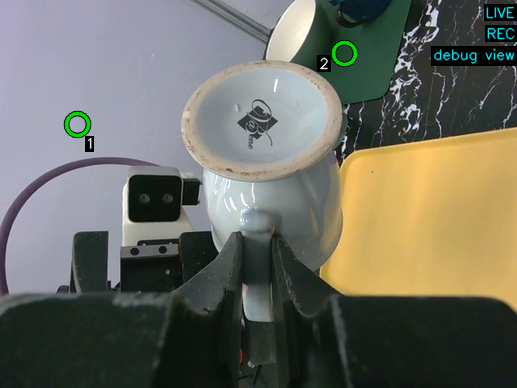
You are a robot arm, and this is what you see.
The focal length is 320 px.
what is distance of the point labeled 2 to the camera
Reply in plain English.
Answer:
The camera is 583 mm from the point labeled 2.
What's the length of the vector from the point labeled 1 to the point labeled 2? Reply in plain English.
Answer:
Best guess: 600 mm.
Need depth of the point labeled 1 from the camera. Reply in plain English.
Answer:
About 718 mm from the camera.
